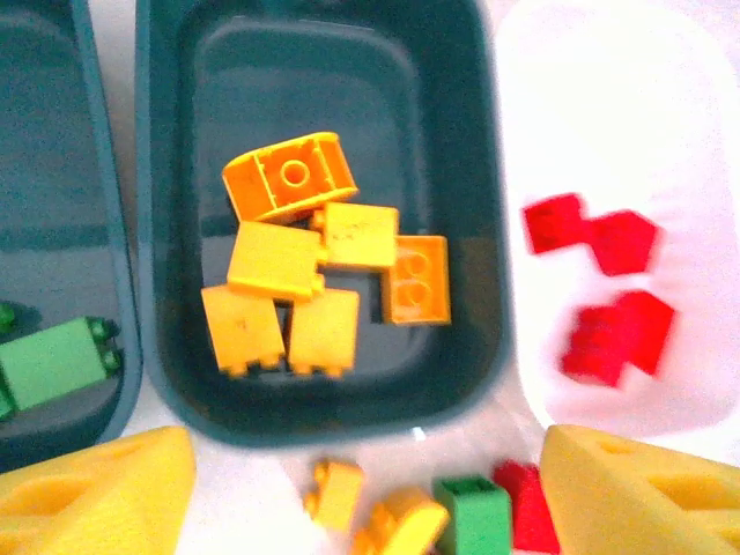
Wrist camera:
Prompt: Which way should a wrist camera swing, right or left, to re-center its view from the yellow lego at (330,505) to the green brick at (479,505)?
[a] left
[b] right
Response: [b]

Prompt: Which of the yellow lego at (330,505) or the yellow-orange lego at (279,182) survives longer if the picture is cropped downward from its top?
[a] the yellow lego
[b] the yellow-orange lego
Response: [a]

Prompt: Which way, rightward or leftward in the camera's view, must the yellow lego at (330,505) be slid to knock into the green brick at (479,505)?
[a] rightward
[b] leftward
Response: [a]

